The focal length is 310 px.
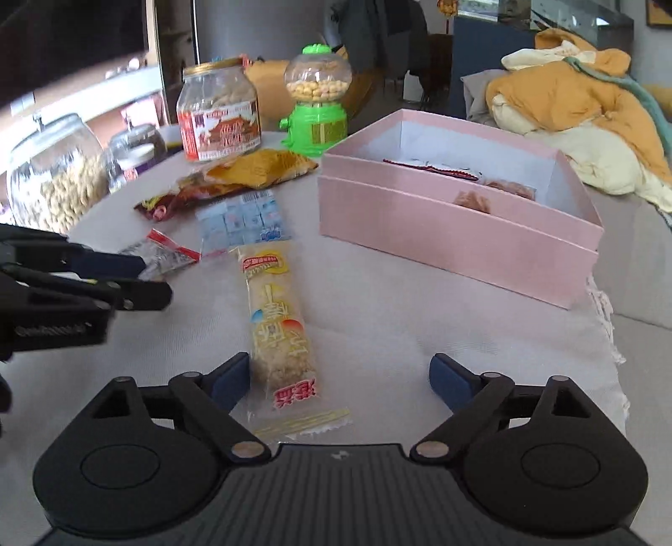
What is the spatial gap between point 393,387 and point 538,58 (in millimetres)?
1260

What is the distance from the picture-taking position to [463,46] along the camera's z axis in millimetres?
1073

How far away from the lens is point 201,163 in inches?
15.17

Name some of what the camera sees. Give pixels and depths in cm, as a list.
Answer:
- pink box (453, 235): 19.3 cm
- long yellow snack bar (277, 319): 15.3 cm
- white tablecloth (378, 294): 19.7 cm

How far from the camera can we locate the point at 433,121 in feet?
1.053

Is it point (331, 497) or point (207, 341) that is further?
point (207, 341)

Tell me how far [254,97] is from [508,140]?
0.335 m

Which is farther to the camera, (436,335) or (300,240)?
(300,240)

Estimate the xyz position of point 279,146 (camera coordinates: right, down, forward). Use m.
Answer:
(-0.088, -0.198, 0.417)

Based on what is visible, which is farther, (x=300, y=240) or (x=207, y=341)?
(x=300, y=240)

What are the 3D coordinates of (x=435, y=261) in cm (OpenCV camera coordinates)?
(6.6, -1.6, 21.2)

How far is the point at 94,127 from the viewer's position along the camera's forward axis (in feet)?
4.542

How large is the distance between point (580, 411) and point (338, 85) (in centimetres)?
39.8

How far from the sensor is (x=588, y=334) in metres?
0.164

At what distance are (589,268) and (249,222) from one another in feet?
0.826

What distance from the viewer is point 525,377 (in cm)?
14.7

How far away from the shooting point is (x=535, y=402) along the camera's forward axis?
7.0 cm

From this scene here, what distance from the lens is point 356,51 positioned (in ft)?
3.597
